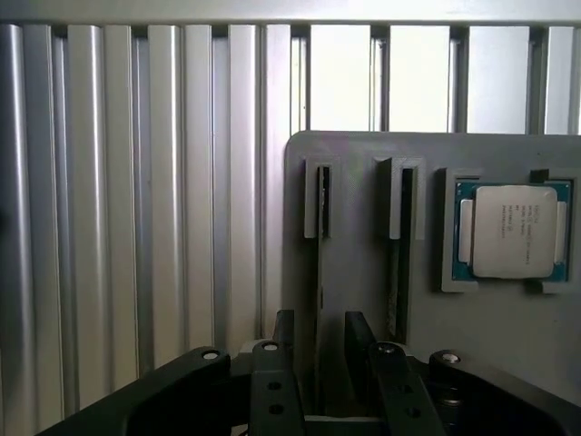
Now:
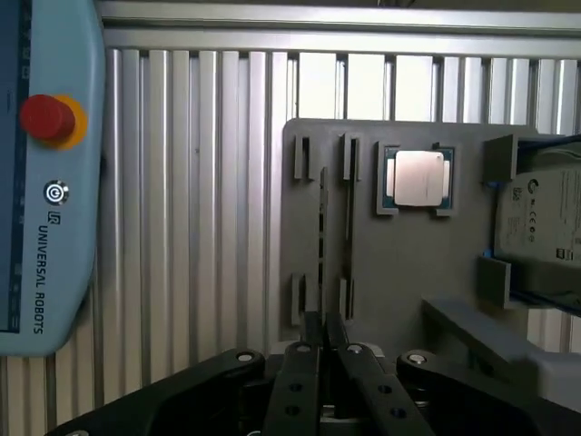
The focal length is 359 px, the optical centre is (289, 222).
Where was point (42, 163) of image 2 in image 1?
out of view
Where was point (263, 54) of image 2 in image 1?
[252, 27]
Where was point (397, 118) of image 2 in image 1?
[470, 126]
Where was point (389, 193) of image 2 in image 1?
[464, 258]
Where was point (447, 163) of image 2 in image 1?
[562, 205]
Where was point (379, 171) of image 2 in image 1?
[447, 219]
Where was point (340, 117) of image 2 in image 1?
[377, 126]
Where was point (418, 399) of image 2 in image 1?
on the gripper
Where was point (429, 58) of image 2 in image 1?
[525, 29]
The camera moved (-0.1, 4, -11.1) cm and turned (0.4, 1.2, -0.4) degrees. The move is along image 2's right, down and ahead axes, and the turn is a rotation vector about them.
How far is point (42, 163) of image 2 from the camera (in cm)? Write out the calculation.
Same point in image 1: out of view, so can't triangulate
Depth ≈ 24.9 cm
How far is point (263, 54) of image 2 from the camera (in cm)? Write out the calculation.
Same point in image 1: (252, 27)
Lens distortion: small
With the camera's turn undone = (252, 27) rotated by (-0.4, -1.2, 0.4) degrees = (246, 30)
Shift in y = 30 − 54 = -24 px
Pixels from centre = 30 − 222 = -192 px
Depth = (focal length × move down − pixels from centre × move ahead) / shift = (359 × 4 − (-192) × (-11.1)) / (-24) = (1436 − 2131.2) / (-24) = -695.2 / (-24) = 29.0 cm
